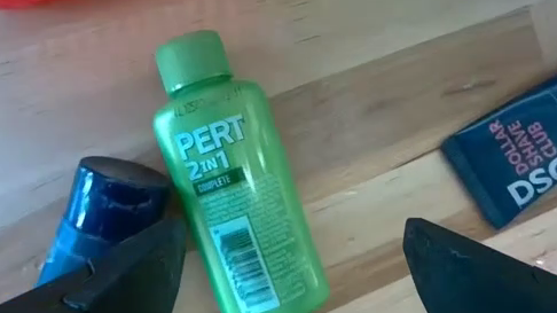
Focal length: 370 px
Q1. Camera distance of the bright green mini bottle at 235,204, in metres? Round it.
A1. 0.11 metres

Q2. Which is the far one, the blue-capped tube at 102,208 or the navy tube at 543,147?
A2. the navy tube

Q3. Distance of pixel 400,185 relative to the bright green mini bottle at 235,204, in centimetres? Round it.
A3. 7 centimetres

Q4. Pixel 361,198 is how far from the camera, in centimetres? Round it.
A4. 15 centimetres

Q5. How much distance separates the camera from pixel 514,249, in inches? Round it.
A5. 6 inches

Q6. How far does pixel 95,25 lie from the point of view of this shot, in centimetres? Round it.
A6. 12 centimetres

